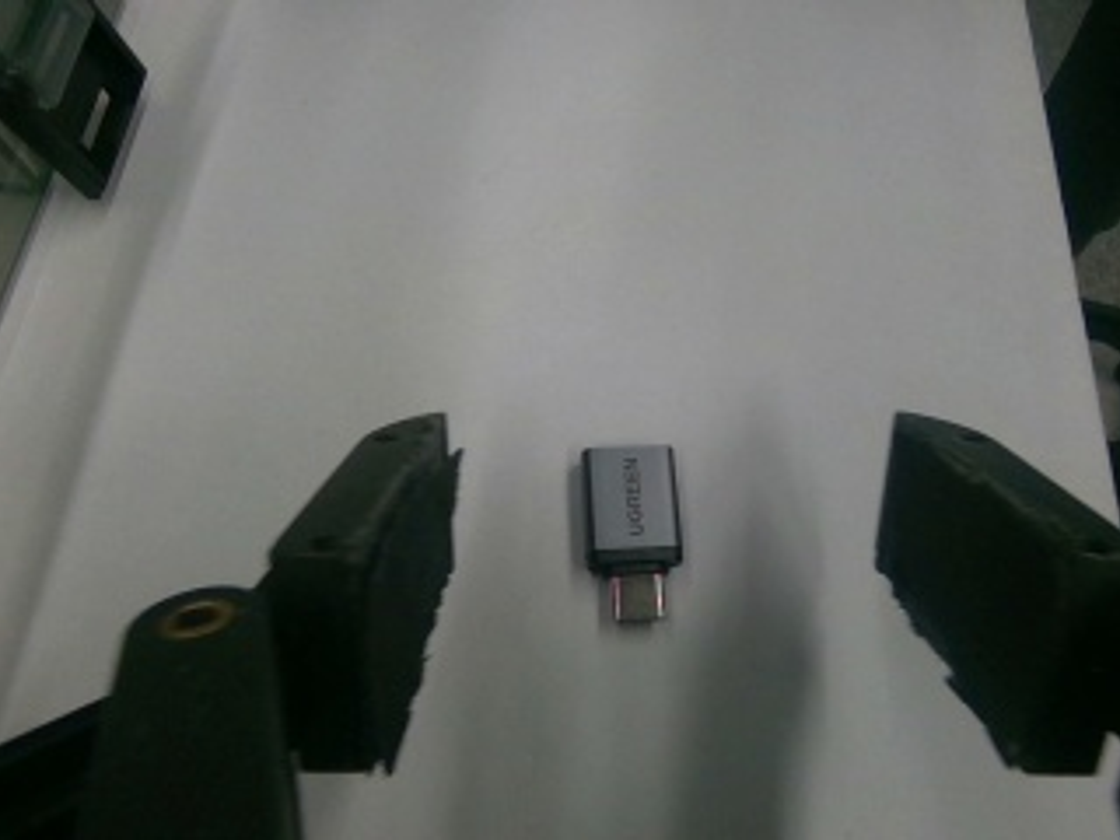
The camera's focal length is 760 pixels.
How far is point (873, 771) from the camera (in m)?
0.113
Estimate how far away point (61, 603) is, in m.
0.109
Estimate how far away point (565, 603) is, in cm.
11.7
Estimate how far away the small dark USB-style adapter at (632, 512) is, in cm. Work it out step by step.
True span ≈ 2.6 cm
Edges: (627, 450), (641, 621)
Span in the image = √((641 − 627)² + (621 − 450)²) = 172 px
Depth = focal length × true span / span in the image = 760 × 2.6 / 172 = 11.5 cm
